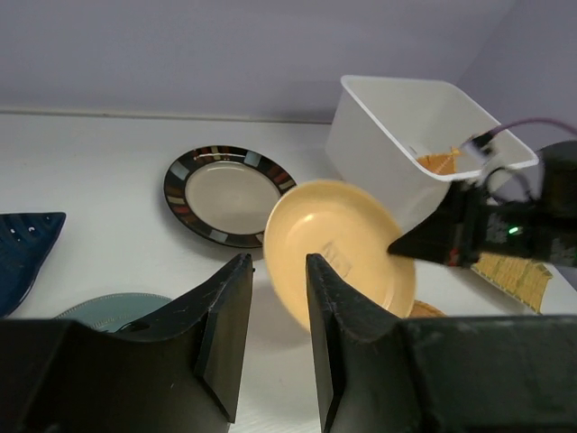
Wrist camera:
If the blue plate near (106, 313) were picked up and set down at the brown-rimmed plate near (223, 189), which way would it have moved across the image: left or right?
right

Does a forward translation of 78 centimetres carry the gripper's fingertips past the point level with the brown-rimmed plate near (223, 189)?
yes

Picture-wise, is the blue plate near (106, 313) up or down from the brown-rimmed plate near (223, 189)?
down

